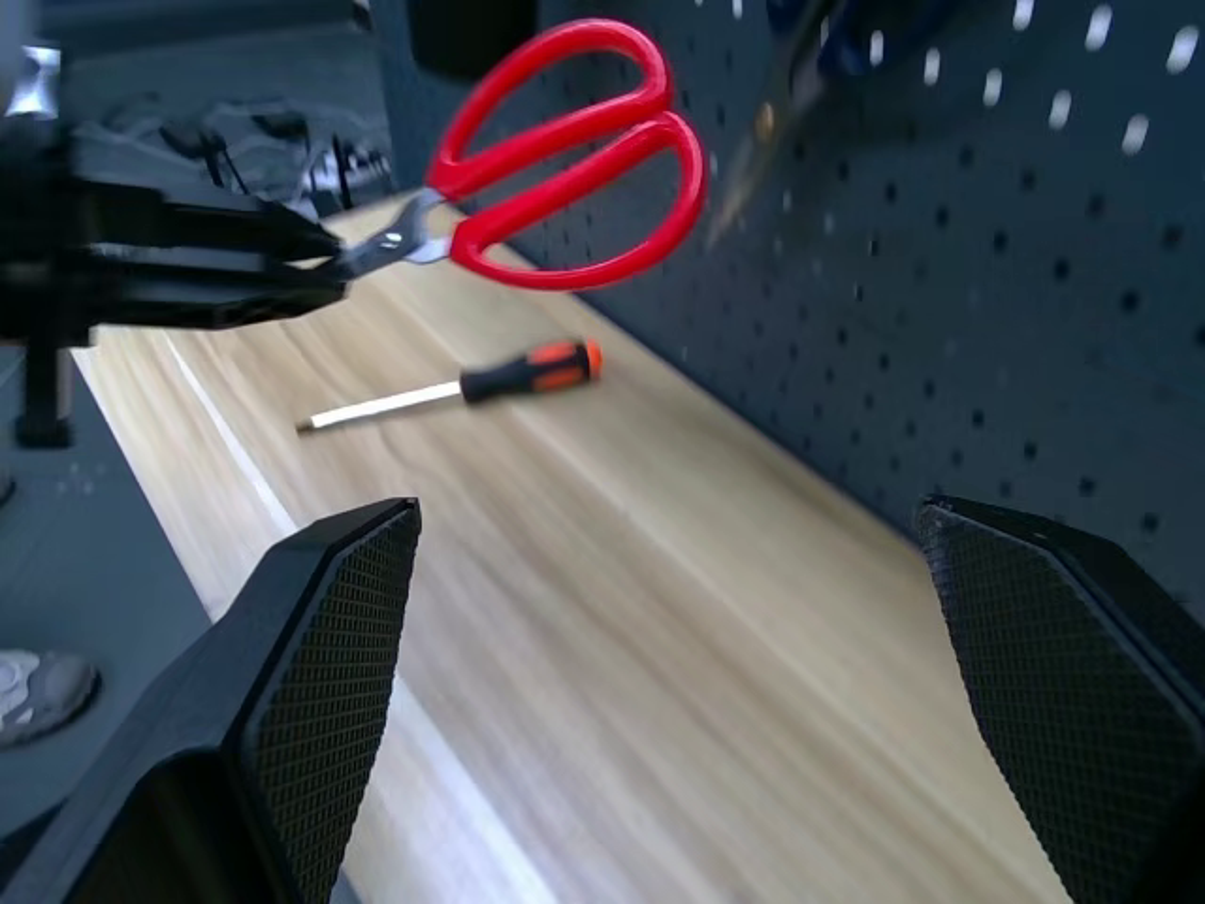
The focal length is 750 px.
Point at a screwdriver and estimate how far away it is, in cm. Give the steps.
Pixel: (558, 366)
Endpoints: (314, 414), (601, 357)
Size in pixels = sqrt((601 - 314)^2 + (414 - 357)^2) = 293 px
Actual size ≈ 17.6 cm
Distance from the camera = focal length * actual size / size in pixels = 750 * 17.6 / 293 = 45.1 cm
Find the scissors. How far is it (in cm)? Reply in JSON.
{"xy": [541, 202], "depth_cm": 22.2}
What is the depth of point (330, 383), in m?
0.459
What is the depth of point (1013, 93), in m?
0.246
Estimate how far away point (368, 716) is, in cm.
8.1
